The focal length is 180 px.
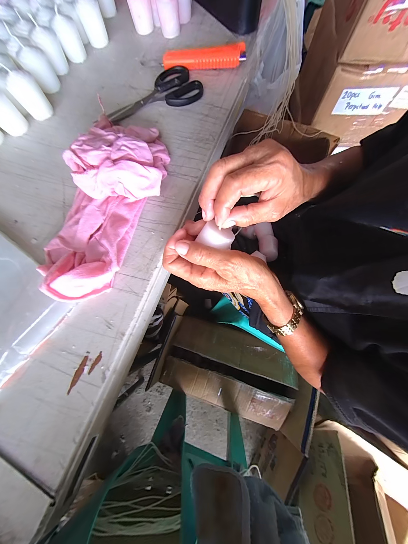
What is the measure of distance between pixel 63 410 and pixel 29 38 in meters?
0.52

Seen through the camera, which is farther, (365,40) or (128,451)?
(128,451)

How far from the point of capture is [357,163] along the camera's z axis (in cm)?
23.8

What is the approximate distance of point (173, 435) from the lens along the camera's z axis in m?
0.44

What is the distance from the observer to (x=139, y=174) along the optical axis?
210 millimetres

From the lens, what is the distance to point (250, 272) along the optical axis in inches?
6.98

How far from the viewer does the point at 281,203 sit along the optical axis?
17.4 cm

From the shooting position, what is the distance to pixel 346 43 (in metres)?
0.45

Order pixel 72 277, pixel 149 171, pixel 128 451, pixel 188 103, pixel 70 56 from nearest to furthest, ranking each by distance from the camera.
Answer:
pixel 72 277 < pixel 149 171 < pixel 188 103 < pixel 70 56 < pixel 128 451

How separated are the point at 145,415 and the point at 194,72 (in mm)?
1126

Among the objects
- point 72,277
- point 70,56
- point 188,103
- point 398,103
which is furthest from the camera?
point 398,103

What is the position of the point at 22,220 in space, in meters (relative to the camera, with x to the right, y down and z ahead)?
(-0.234, -0.066, 0.233)

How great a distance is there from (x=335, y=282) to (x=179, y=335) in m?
0.54

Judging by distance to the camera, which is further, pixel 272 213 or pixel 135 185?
pixel 135 185

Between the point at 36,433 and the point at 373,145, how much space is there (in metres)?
0.50

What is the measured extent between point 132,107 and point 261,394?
0.77 metres

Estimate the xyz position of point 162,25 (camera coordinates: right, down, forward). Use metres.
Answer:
(-0.076, -0.448, 0.327)

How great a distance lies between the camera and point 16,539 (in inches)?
5.80

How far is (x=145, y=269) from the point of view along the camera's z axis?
0.21 m

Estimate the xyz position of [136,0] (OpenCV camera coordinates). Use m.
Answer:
(-0.116, -0.467, 0.309)

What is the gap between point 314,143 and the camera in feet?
1.94

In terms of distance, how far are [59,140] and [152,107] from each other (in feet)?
0.49
